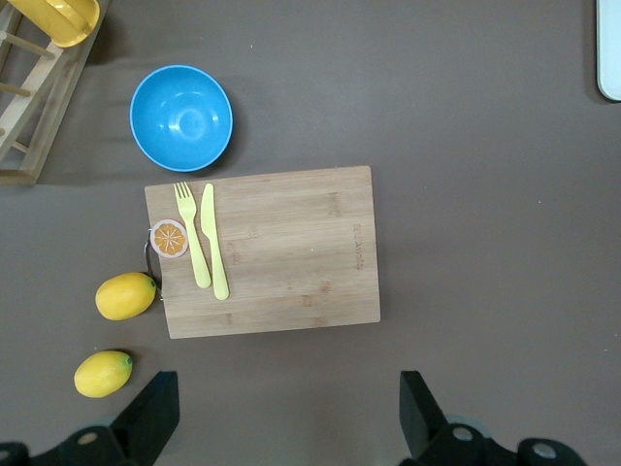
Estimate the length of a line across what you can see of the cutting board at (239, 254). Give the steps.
Real size ~ 32.3 cm
Edges: (160, 261), (375, 243)
Size in the image = sqrt((375 - 160)**2 + (261 - 243)**2) = 216 px
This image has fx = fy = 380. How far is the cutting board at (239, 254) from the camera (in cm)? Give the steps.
Distance = focal length * real size / size in the image = 380 * 32.3 / 216 = 56.8 cm
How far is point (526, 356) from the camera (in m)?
0.601
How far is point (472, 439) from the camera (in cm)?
10.1
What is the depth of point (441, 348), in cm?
59.9
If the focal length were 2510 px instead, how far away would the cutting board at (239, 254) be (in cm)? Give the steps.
Distance = focal length * real size / size in the image = 2510 * 32.3 / 216 = 375.3 cm
